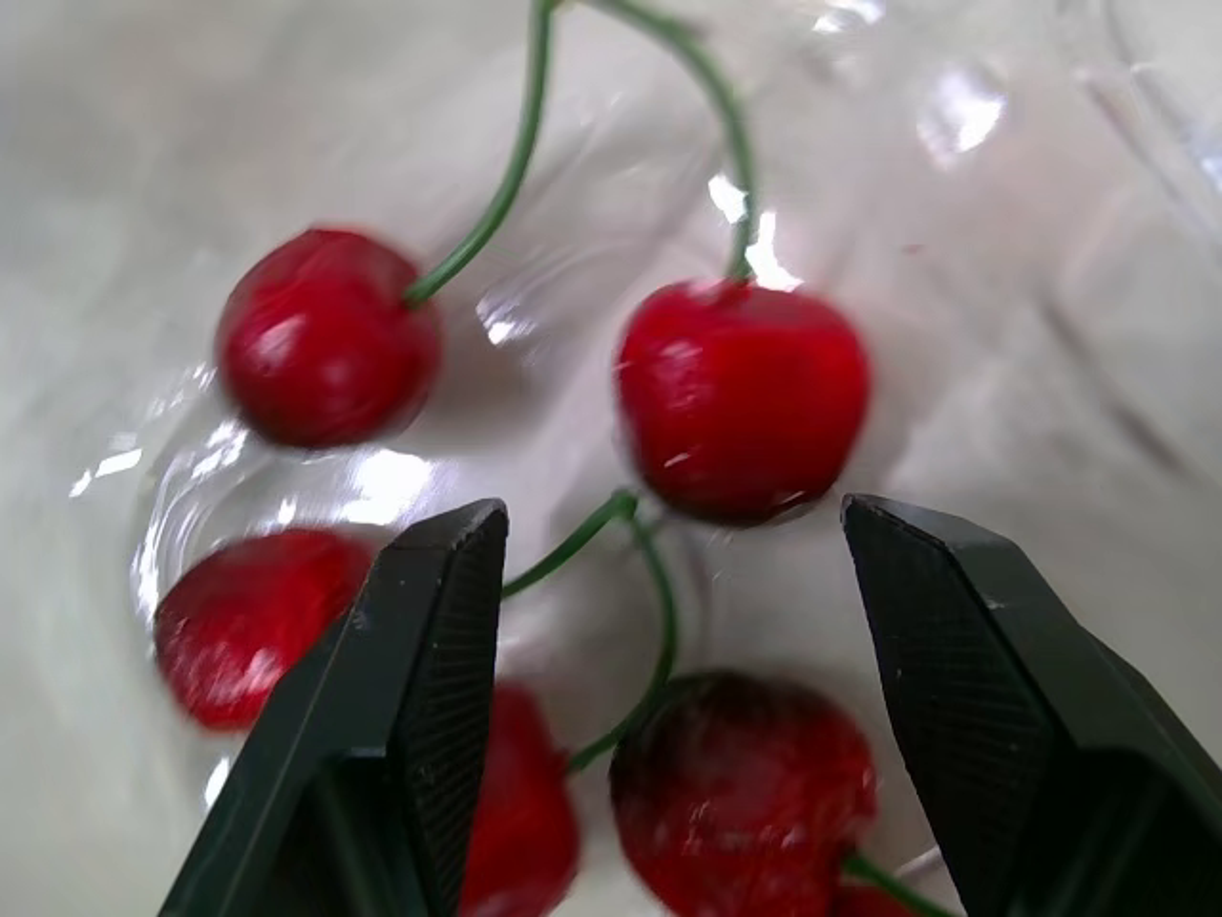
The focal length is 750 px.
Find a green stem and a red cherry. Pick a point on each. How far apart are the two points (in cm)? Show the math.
Green stem: pixel (426, 287), depth ≈ 10.2 cm
Red cherry: pixel (325, 358), depth ≈ 9.4 cm
Difference across the image ≈ 1.5 cm
Depth difference = 10.2 - 9.4 = 0.8 cm
Distance = √(difference across the image² + depth difference²) = √(1.5² + 0.8²) = 1.7 cm
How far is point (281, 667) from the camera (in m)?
0.091
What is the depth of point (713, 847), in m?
0.085
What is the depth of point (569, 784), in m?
0.110
